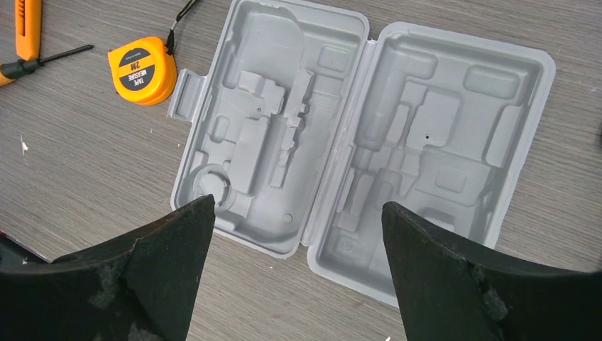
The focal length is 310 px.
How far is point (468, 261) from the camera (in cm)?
7.5
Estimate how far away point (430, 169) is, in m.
0.233
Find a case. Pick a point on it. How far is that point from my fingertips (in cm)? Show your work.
Where the fingertips would meet: at (296, 206), depth: about 14.9 cm
Case: at (348, 122), depth: about 23.8 cm
Forward = object depth - fingertip depth = 23.8 - 14.9 = 8.9 cm
Right of the fingertips: about 3.8 cm
Down from the fingertips: about -5.5 cm
Straight-line distance = sqrt(forward^2 + right^2 + down^2) = sqrt(8.9^2 + 3.8^2 + (-5.5)^2) = 11.1 cm
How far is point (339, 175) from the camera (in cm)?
23.7
